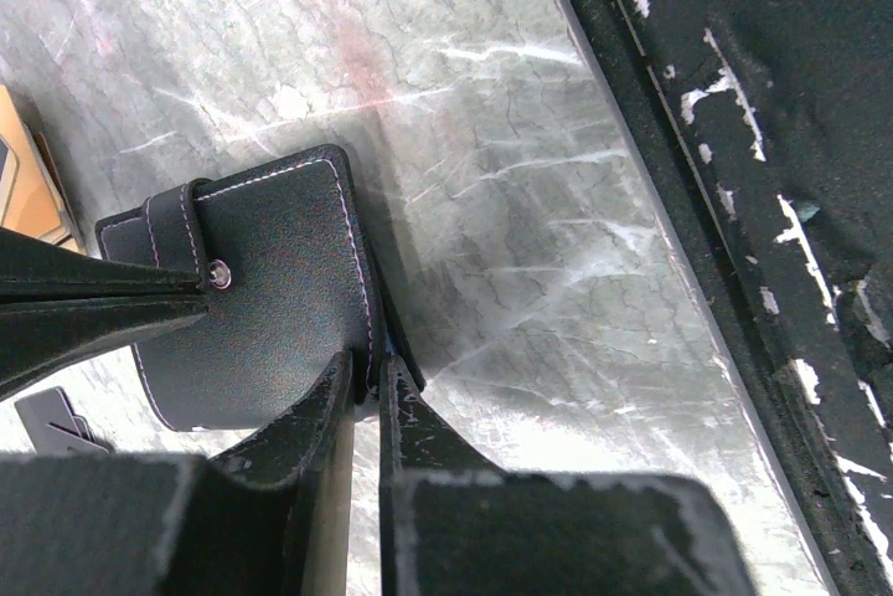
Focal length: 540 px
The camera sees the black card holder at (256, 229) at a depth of 152 millimeters.
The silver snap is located 54 millimeters from the end effector's fingertips.
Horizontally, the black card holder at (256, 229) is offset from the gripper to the left.
